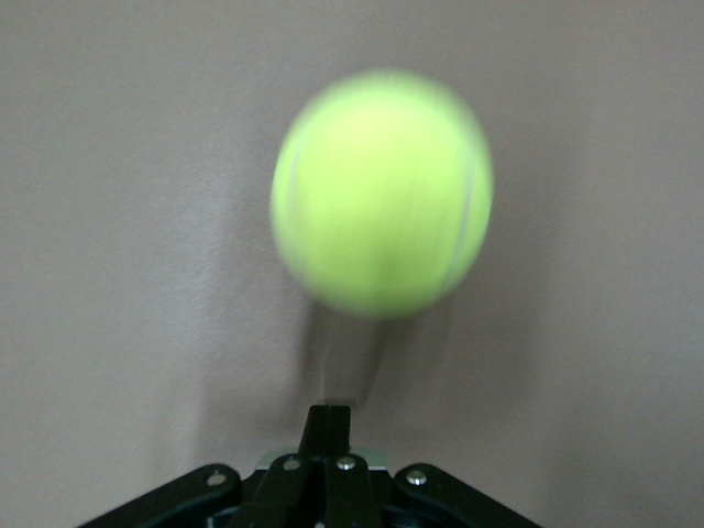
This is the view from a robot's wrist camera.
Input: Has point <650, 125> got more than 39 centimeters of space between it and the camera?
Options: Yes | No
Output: No
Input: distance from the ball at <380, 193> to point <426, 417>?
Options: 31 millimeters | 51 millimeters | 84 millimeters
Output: 84 millimeters
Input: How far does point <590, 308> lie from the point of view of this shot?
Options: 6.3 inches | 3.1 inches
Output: 6.3 inches
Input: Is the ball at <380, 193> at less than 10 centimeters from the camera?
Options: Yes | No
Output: No
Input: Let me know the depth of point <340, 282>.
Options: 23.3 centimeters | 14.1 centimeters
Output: 14.1 centimeters
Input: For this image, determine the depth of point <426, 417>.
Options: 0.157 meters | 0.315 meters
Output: 0.157 meters
